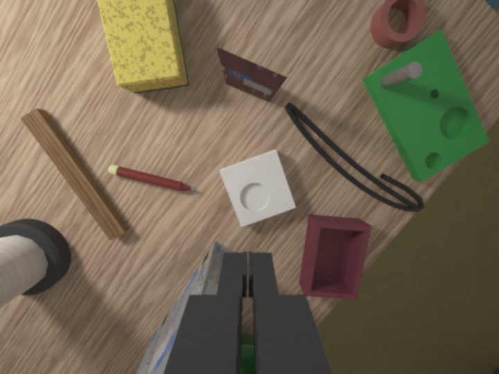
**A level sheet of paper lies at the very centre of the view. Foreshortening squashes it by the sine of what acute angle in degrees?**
About 79°

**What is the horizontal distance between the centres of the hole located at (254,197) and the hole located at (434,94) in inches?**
About 9 inches

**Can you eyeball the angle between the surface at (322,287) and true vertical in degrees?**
About 0°

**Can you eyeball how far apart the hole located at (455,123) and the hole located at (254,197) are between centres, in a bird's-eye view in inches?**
About 9 inches

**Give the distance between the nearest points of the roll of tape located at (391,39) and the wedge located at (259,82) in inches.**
About 5 inches

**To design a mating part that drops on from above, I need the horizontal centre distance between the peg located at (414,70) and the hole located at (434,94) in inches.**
About 2 inches

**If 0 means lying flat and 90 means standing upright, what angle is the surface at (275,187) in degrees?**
About 0°

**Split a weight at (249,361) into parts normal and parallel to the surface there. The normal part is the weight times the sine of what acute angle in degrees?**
About 90°

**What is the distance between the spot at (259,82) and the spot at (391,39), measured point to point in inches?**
About 6 inches

